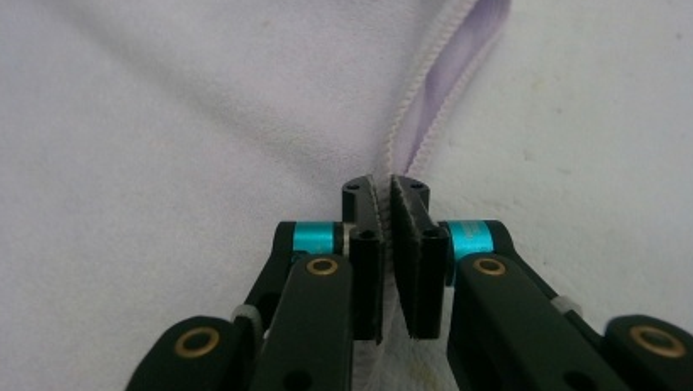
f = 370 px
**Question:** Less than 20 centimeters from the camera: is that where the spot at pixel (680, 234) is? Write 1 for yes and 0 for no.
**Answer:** 1

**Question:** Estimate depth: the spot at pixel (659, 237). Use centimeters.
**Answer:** Close to 10.3 centimeters.

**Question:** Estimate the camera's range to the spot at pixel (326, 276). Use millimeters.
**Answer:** That's 64 millimeters.

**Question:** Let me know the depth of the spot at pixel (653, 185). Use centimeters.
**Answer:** 11.0 centimeters from the camera.

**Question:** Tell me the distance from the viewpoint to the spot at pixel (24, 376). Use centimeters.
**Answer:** The depth is 11.0 centimeters.

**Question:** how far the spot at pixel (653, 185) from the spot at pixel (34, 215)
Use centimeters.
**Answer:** Somewhere around 21.0 centimeters.

